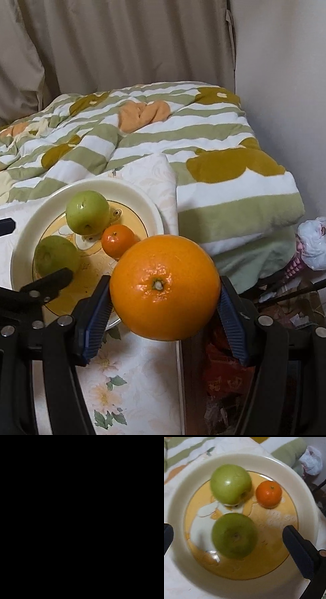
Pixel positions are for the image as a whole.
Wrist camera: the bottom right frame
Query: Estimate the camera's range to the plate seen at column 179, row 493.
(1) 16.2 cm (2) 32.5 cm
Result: 1
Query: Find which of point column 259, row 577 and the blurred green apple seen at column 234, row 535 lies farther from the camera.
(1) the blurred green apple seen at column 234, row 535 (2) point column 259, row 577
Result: 2
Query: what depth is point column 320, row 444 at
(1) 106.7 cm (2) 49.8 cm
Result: 2
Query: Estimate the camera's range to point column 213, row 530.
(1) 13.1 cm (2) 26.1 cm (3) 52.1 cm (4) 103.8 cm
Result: 1
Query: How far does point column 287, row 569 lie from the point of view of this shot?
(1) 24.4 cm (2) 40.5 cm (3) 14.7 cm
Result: 3
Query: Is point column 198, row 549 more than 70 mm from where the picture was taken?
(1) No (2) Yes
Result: 2
